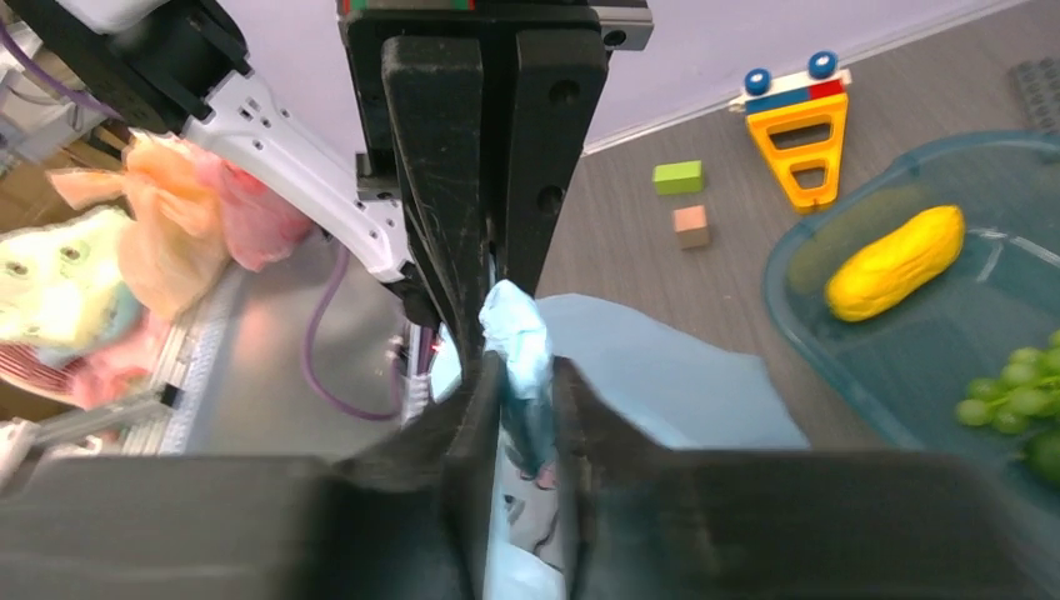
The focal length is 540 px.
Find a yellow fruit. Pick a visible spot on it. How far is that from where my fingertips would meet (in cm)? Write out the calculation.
Where the fingertips would meet: at (521, 363), depth ≈ 14.9 cm
Yellow fruit: at (914, 253), depth ≈ 42.3 cm
Forward = object depth - fingertip depth = 42.3 - 14.9 = 27.4 cm
Right of the fingertips ≈ 30.4 cm
Down from the fingertips ≈ -5.5 cm
Straight-line distance = √(forward² + right² + down²) = √(27.4² + 30.4² + (-5.5)²) = 41.3 cm
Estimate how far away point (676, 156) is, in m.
0.642
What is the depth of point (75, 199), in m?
0.861
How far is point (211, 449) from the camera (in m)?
0.671
